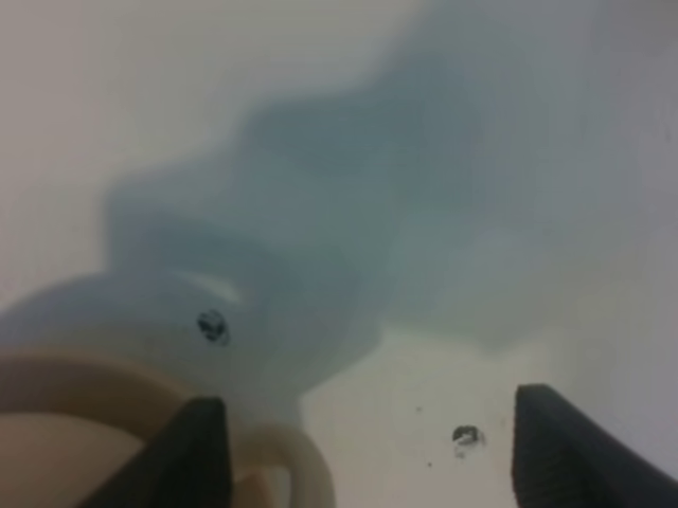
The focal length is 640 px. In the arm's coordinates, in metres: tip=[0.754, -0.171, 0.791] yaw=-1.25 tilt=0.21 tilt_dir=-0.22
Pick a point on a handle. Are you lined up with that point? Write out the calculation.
Handle: at (302, 466)
Going straight down, the gripper lands at: (339, 350)
Gap right in the picture ≈ -0.010 m
Gap up in the picture ≈ -0.029 m
Picture right, in the arm's axes = (cos(yaw), sin(yaw)) = (cos(-1.25), sin(-1.25)) = (0.315, -0.949)
Picture up, in the arm's axes = (-sin(yaw), cos(yaw)) = (0.949, 0.315)
Move = gap right × picture right + gap up × picture up = -0.010 × (0.315, -0.949) + (-0.029) × (0.949, 0.315) = (-0.031, 0.000) m
Goal = tip + move = (0.754, -0.171) + (-0.031, 0.000) = (0.723, -0.171) m
Distance to move = √((-0.031)² + 0.000²) = 0.031 m
Lined up (within 0.02 m)? 0.031 ≥ 0.02, so no
